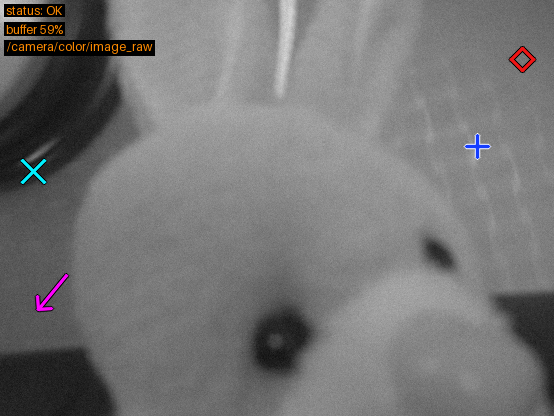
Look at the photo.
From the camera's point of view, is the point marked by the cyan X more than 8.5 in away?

No.

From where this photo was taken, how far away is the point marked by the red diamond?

~5.7 in.

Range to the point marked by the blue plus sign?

~5.7 in.

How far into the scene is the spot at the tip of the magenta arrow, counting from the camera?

~6.2 in.

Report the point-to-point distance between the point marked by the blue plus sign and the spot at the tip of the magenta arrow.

~4.5 in.

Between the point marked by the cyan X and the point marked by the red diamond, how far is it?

~4.8 in.

